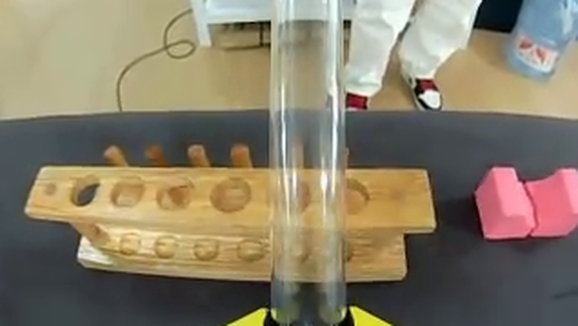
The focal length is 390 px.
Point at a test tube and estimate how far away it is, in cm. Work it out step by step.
Position in the image: (309, 299)
Edges: (271, 240), (344, 240)
Size in pixels = 344 - 271 = 73 px
Actual size ≈ 2.0 cm
Distance = focal length · actual size / size in pixels = 390 · 2.0 / 73 = 10.7 cm
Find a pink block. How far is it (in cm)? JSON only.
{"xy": [502, 203], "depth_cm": 25.2}
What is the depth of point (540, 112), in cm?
138.6
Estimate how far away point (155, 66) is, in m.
1.530
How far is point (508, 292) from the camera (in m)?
0.250
